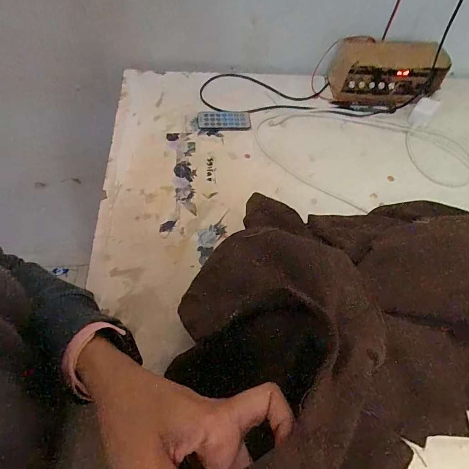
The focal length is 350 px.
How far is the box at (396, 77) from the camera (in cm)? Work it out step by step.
Opposite edges: (327, 65), (448, 72)
True size across the view ~ 21.2 cm
Size in pixels = sqrt((448 - 327)**2 + (72 - 65)**2) = 121 px
Depth = focal length * true size / size in pixels = 350 * 21.2 / 121 = 61.3 cm
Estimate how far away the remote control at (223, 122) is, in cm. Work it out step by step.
Opposite edges: (196, 121), (250, 120)
True size across the view ~ 8.9 cm
Size in pixels = sqrt((250 - 196)**2 + (121 - 120)**2) = 54 px
Depth = focal length * true size / size in pixels = 350 * 8.9 / 54 = 57.7 cm
